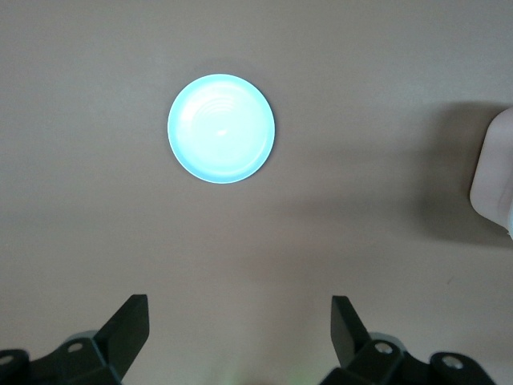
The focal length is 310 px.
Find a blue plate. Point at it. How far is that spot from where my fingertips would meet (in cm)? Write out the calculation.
Where the fingertips would meet: pixel (239, 313), depth ≈ 16.4 cm
Blue plate: pixel (221, 129), depth ≈ 55.0 cm
Ahead = object depth - fingertip depth = 55.0 - 16.4 = 38.6 cm
Right of the fingertips ≈ -5.6 cm
Down from the fingertips ≈ -18.0 cm
Total distance = √(ahead² + right² + down²) = √(38.6² + (-5.6)² + (-18.0)²) = 43.0 cm
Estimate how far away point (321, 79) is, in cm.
53.1
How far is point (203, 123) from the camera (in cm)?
54.9
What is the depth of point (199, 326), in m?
0.644
